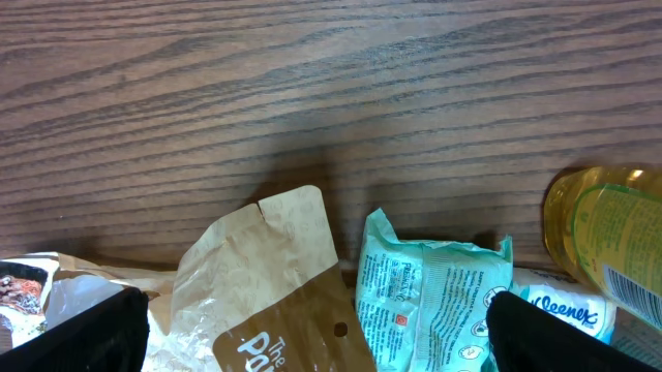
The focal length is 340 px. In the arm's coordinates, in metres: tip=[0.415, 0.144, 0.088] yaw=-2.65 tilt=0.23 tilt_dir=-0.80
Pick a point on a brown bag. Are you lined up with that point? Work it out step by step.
Brown bag: at (279, 289)
Spot straight below the gripper: (339, 213)
Gap right in the image ≈ -0.024 m
Gap up in the image ≈ -0.021 m
Image right, in the arm's axes = (cos(yaw), sin(yaw)) = (cos(-2.65), sin(-2.65)) = (-0.882, -0.472)
Image up, in the arm's axes = (-sin(yaw), cos(yaw)) = (0.472, -0.882)
Move = gap right × image right + gap up × image up = -0.024 × (-0.882, -0.472) + (-0.021) × (0.472, -0.882) = (0.011, 0.030) m
New position = tip + move = (0.415, 0.144) + (0.011, 0.030) = (0.426, 0.174) m
Length of the move = √(0.011² + 0.030²) = 0.032 m
Lined up (within 0.02 m)? 0.032 ≥ 0.02, so no
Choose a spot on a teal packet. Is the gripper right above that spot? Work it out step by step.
Teal packet: at (434, 295)
Spot straight below the gripper: (339, 213)
Gap right in the image ≈ 0.046 m
Gap up in the image ≈ -0.028 m
Image right, in the arm's axes = (cos(yaw), sin(yaw)) = (cos(-2.65), sin(-2.65)) = (-0.882, -0.472)
Image up, in the arm's axes = (-sin(yaw), cos(yaw)) = (0.472, -0.882)
Move = gap right × image right + gap up × image up = 0.046 × (-0.882, -0.472) + (-0.028) × (0.472, -0.882) = (-0.054, 0.003) m
New position = tip + move = (0.415, 0.144) + (-0.054, 0.003) = (0.361, 0.147) m
Length of the move = √((-0.054)² + 0.003²) = 0.054 m
Lined up (within 0.02 m)? 0.054 ≥ 0.02, so no
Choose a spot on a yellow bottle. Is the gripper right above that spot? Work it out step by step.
Yellow bottle: at (610, 233)
Spot straight below the gripper: (339, 213)
Gap right in the image ≈ 0.111 m
Gap up in the image ≈ 0.009 m, after correcting for the viewing angle (in raw pixels, the point is below the landing spot)
Image right, in the arm's axes = (cos(yaw), sin(yaw)) = (cos(-2.65), sin(-2.65)) = (-0.882, -0.472)
Image up, in the arm's axes = (-sin(yaw), cos(yaw)) = (0.472, -0.882)
Move = gap right × image right + gap up × image up = 0.111 × (-0.882, -0.472) + 0.009 × (0.472, -0.882) = (-0.094, -0.060) m
New position = tip + move = (0.415, 0.144) + (-0.094, -0.060) = (0.321, 0.084) m
Length of the move = √((-0.094)² + (-0.060)²) = 0.112 m
Lined up (within 0.02 m)? 0.112 ≥ 0.02, so no
